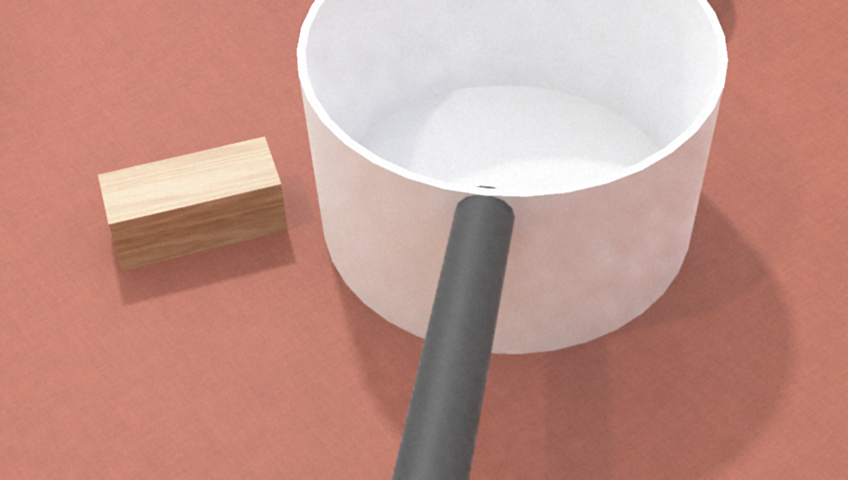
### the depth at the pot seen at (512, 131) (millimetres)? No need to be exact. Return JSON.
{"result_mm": 639}

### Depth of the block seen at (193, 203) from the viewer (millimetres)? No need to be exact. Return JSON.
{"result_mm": 577}

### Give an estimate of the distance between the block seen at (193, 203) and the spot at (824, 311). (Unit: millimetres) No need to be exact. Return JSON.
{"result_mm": 269}

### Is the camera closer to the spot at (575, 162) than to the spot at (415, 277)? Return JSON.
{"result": false}

